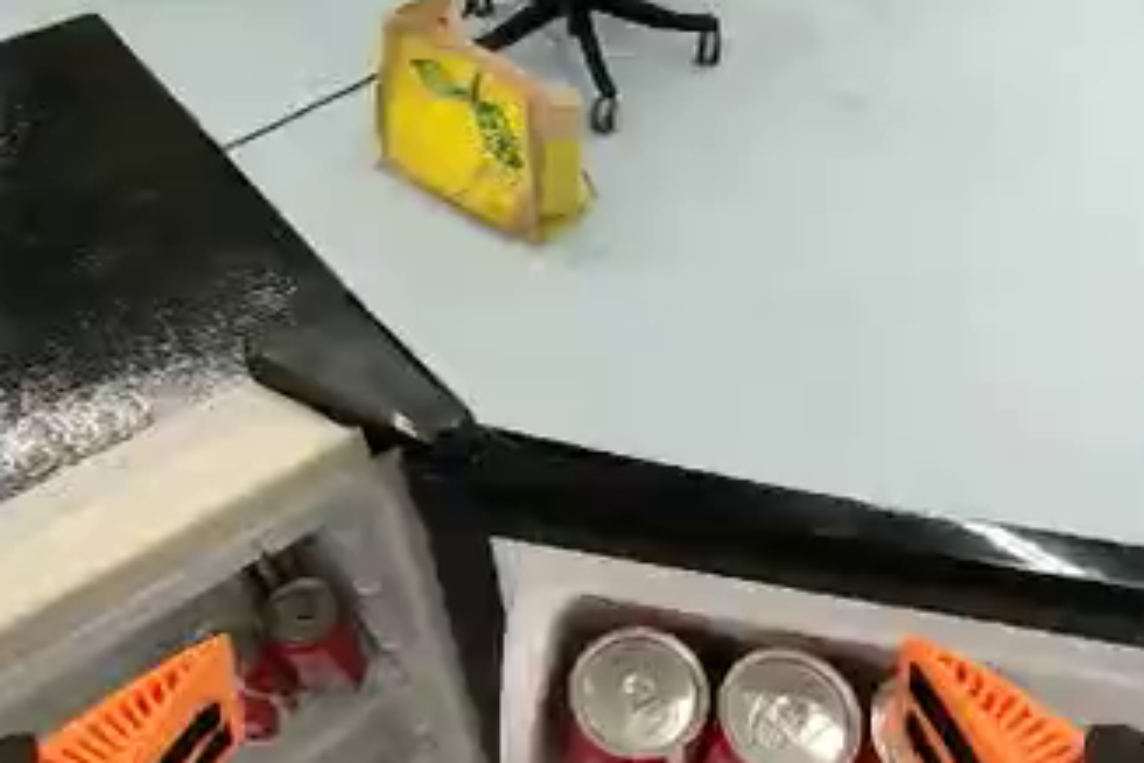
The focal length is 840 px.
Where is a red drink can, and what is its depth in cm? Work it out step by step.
Location: (785, 733)
Opposite edges: (714, 731), (846, 762)
Apparent size = √((846 − 714)² + (762 − 731)²) = 136 px
Actual size ≈ 4.9 cm
Depth = focal length × actual size / apparent size = 840 × 4.9 / 136 = 30.3 cm
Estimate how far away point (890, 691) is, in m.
0.313
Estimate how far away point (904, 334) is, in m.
1.454
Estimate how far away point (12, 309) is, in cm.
34.7
